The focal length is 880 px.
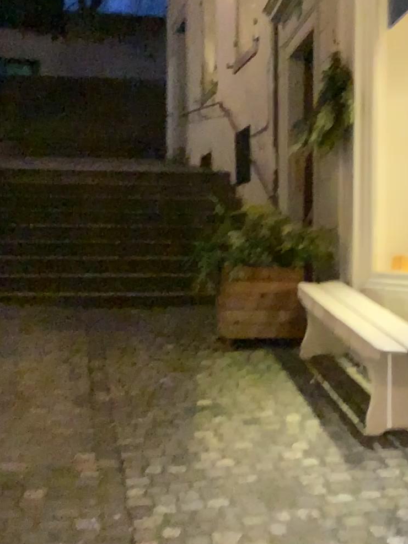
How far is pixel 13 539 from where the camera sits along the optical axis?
2940 millimetres

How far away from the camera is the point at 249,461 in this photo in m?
3.68

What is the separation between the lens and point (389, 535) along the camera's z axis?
288 cm

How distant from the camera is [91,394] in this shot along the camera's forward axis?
472 cm

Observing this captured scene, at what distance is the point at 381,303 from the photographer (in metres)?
4.73

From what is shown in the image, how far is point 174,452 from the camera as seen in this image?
12.5 ft

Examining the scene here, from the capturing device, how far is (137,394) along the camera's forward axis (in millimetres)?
4727

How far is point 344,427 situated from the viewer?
13.4 ft
